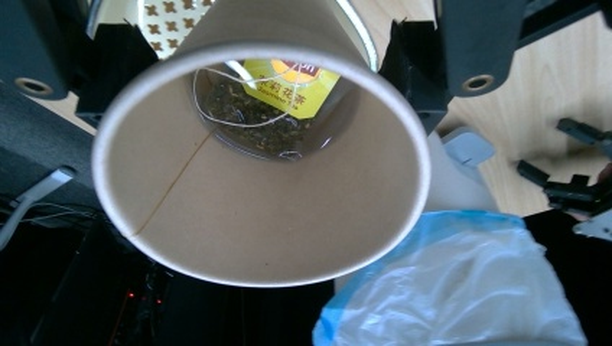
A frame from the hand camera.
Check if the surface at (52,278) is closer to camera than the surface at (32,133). No
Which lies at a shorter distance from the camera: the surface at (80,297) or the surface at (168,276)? The surface at (80,297)
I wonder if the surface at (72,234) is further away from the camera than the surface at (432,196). Yes
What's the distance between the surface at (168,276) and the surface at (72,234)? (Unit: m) 0.57 meters
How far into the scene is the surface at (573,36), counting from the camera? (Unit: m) 0.29 meters
